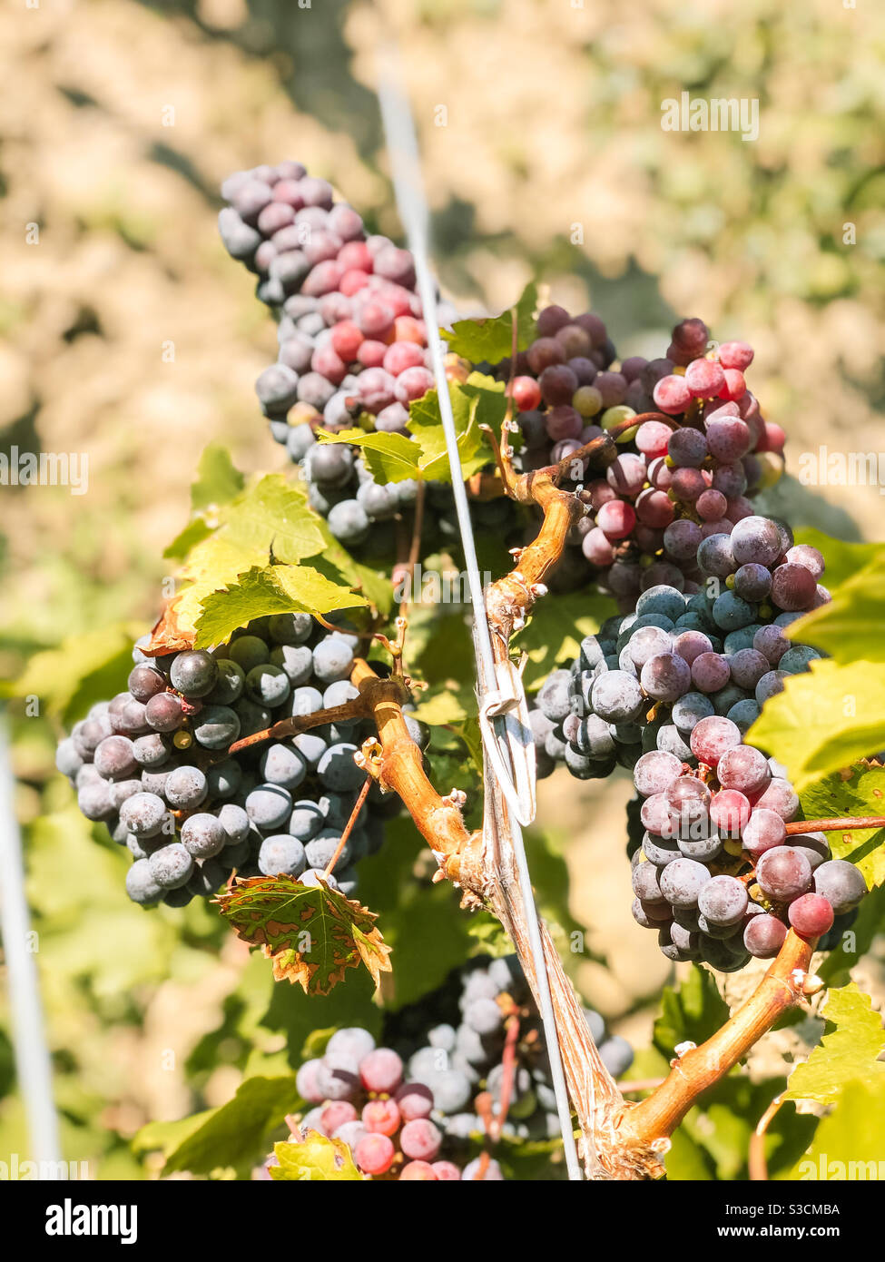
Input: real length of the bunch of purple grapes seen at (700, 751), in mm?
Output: 128 millimetres.
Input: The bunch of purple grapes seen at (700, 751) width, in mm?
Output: 69 millimetres.
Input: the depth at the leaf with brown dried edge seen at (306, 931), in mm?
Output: 479 millimetres.
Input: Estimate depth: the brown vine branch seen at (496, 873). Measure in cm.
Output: 41.7 centimetres.
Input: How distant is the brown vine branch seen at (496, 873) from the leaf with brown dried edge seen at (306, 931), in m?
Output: 0.091 metres.
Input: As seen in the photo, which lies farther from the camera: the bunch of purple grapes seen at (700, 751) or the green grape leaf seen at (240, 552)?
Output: The green grape leaf.
